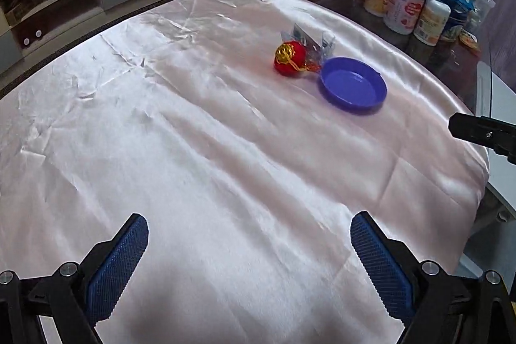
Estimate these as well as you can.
Teleop here, how wide is the red ornament seen at (x=291, y=55) so I can set the jaws (meters)? Tell me briefly.
Answer: The true width of the red ornament seen at (x=291, y=55) is 0.033 m.
